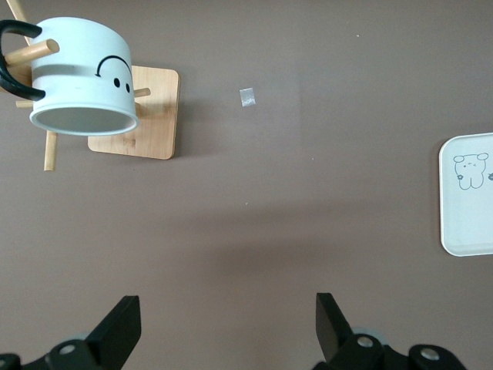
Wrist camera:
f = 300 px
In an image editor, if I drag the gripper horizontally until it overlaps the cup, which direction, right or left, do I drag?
Left
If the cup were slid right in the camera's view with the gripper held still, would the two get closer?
Yes
